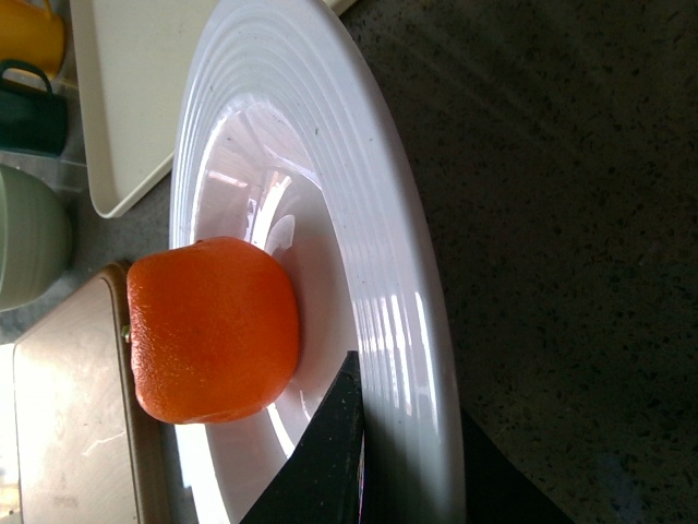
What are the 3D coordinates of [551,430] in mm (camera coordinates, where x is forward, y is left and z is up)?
(128, -60, -49)

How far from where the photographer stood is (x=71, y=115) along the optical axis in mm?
418

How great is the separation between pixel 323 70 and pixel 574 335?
3.95 inches

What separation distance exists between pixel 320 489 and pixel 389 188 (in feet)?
0.145

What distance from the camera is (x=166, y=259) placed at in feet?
0.481

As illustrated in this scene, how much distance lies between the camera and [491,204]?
137 mm

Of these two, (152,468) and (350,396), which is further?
(152,468)

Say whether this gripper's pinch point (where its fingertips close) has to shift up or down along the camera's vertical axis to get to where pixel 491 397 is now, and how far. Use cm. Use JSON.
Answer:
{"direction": "down", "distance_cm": 2.0}

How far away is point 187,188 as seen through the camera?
0.196 m

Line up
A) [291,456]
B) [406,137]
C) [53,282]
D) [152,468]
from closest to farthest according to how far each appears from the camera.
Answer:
1. [291,456]
2. [406,137]
3. [152,468]
4. [53,282]

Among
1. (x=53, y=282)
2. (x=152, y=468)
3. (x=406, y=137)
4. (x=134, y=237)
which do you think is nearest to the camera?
(x=406, y=137)

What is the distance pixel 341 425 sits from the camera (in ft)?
0.246

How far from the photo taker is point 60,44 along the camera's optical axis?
0.430 metres

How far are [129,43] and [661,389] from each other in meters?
0.383

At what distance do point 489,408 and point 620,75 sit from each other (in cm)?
10.5

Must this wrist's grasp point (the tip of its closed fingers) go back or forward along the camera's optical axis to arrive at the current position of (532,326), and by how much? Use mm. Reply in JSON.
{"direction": "forward", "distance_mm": 30}

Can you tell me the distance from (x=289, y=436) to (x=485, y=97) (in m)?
0.144

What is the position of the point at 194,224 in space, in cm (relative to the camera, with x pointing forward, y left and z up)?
(19.5, 7.0, 1.9)

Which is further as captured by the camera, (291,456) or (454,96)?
(454,96)

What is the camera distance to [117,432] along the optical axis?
314 millimetres

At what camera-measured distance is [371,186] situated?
0.066 meters

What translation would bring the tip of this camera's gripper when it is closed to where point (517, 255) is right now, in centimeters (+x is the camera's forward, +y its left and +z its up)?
(3.2, -4.4, 2.6)

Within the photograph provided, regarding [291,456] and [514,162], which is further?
[514,162]

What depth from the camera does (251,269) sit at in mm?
154

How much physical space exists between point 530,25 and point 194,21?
0.697 ft

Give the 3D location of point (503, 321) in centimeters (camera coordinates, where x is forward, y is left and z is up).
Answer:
(13.6, -4.8, -1.7)

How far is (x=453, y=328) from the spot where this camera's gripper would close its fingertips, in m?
0.053
